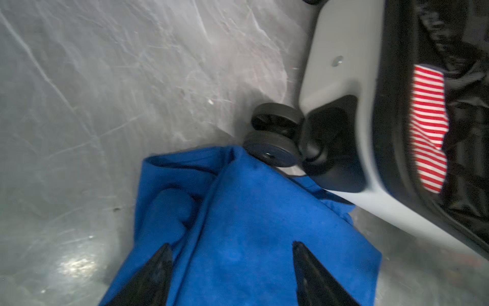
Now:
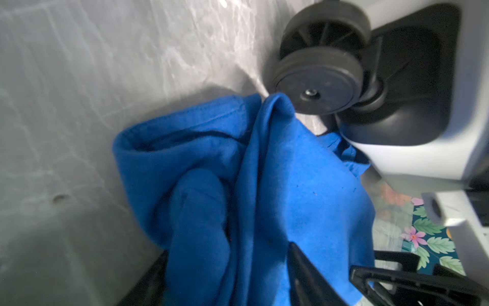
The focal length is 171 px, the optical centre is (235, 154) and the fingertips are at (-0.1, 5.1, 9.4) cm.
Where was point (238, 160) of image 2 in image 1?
[209, 184]
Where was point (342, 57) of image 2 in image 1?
[275, 137]
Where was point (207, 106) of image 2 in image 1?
[196, 151]
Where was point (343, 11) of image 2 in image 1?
[278, 110]
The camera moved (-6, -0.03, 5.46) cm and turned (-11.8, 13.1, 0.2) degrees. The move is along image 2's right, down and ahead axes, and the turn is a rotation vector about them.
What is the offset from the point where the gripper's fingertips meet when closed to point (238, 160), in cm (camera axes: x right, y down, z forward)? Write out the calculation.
In image 1: (209, 184)
Lens distortion: small
Without the rotation = (209, 184) rotated by (11.8, -13.1, -0.2) degrees = (167, 149)
Parallax in x = 167 - 238 = -71 px
Pixels from centre = 167 - 235 = -68 px
Depth = (focal length * move right - pixels from centre * move ahead) / parallax = (171 * (-6) - (-68) * 5.46) / (-71) = (-1026 - (-371.28)) / (-71) = -654.72 / (-71) = 9.2 cm
Right of the camera = (x - centre x) * depth / focal length = (238 - 235) * 9.2 / 171 = 0.2 cm
Down from the camera = (y - centre y) * depth / focal length = (160 - 154) * 9.2 / 171 = 0.3 cm
Offset = (right, down, depth) - fingertips = (0.2, 0.3, 9.2) - (-0.1, 5.1, 9.4) = (0.3, -4.8, -0.2) cm
Between the fingers? no
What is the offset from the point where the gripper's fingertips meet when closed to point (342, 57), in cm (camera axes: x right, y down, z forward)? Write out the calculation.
In image 1: (275, 137)
Lens distortion: small
Without the rotation = (275, 137) rotated by (11.8, -13.1, -0.2) degrees = (236, 101)
Parallax in x = 236 - 342 = -106 px
Pixels from centre = 236 - 235 = 1 px
Depth = (focal length * move right - pixels from centre * move ahead) / parallax = (171 * (-6) - 1 * 5.46) / (-106) = (-1026 - 5.46) / (-106) = -1031.46 / (-106) = 9.7 cm
Right of the camera ~ 6.1 cm
Down from the camera ~ -5.1 cm
Offset = (right, down, depth) - fingertips = (6.1, -5.1, 9.7) - (-0.1, 5.1, 9.4) = (6.2, -10.2, 0.3) cm
Between the fingers? no
